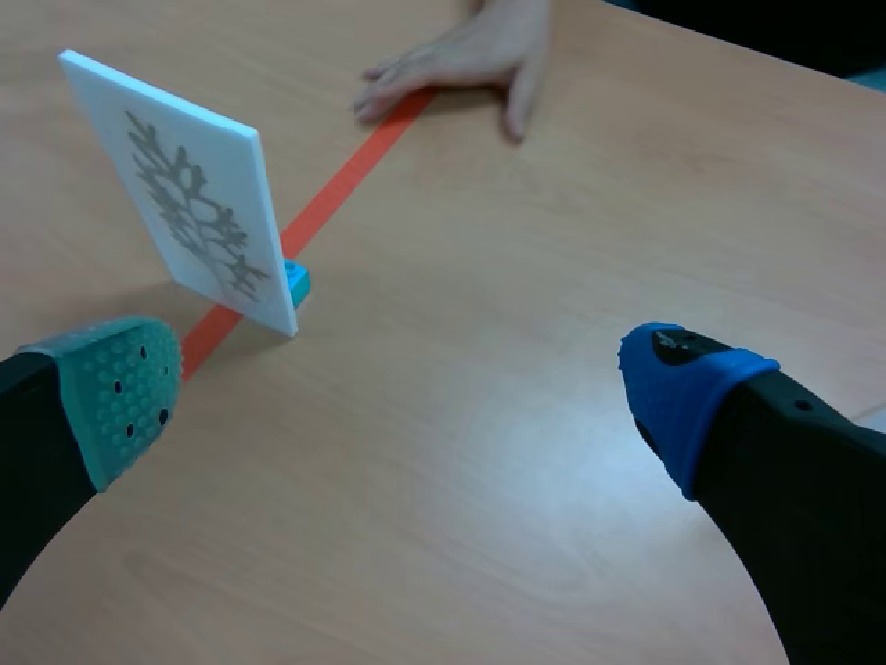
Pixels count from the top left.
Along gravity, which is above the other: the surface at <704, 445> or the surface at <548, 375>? The surface at <704, 445>
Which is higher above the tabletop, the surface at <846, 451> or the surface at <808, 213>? The surface at <846, 451>
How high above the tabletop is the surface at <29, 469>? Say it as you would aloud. Twenty-one centimetres
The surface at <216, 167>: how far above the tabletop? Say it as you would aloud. Twelve centimetres
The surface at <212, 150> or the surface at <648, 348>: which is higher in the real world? The surface at <648, 348>
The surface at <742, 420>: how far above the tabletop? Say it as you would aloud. Twenty-two centimetres
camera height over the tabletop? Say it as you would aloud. Twenty-nine centimetres
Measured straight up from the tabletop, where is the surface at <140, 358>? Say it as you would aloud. Twenty centimetres
